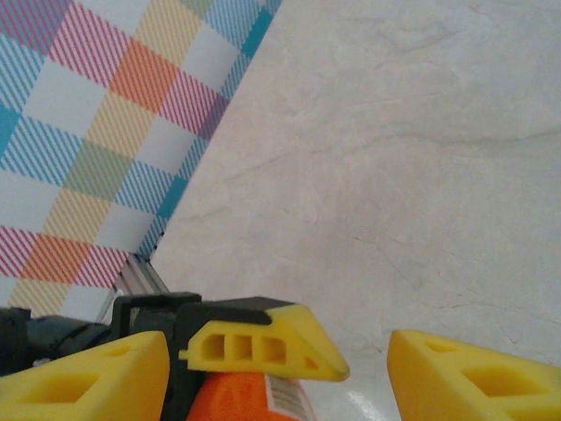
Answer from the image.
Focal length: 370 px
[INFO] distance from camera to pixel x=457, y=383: 6.4 centimetres
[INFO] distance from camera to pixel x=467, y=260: 31.1 centimetres
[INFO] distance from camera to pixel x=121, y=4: 52.6 centimetres
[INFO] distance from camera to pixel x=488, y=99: 33.8 centimetres
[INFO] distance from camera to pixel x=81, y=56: 52.2 centimetres
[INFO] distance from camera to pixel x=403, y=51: 41.4 centimetres
